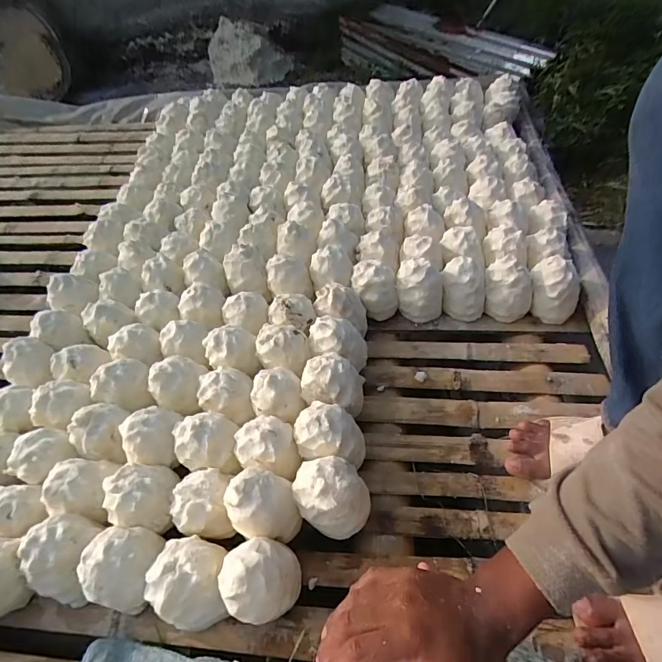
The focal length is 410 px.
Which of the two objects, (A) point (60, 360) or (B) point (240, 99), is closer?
(A) point (60, 360)

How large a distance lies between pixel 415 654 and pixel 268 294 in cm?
61.7

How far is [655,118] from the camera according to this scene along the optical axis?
324mm

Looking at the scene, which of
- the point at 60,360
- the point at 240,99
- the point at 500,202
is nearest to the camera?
the point at 60,360

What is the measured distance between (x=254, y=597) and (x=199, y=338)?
403 mm

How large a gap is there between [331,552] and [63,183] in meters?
1.246

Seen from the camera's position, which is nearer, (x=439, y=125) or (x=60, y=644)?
(x=60, y=644)

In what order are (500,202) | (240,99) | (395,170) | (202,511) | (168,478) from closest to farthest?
(202,511) < (168,478) < (500,202) < (395,170) < (240,99)

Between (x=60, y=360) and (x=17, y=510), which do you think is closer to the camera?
(x=17, y=510)

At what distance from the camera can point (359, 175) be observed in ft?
3.187

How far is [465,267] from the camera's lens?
732mm

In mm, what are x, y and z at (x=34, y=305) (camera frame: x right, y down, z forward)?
(-629, -53, 889)

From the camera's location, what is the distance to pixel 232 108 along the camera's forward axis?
1.193m

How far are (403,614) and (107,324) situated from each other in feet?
2.132

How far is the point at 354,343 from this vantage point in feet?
2.220

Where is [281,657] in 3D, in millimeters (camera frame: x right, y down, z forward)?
(-57, 379, 469)

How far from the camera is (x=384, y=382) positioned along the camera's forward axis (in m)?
0.706

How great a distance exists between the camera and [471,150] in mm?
1018

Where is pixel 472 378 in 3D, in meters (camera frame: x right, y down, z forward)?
(0.241, 0.082, 0.698)

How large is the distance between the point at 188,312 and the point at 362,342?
30.6 centimetres

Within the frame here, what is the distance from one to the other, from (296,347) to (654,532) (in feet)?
1.567

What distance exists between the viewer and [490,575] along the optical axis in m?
0.342

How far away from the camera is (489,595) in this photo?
1.083 ft
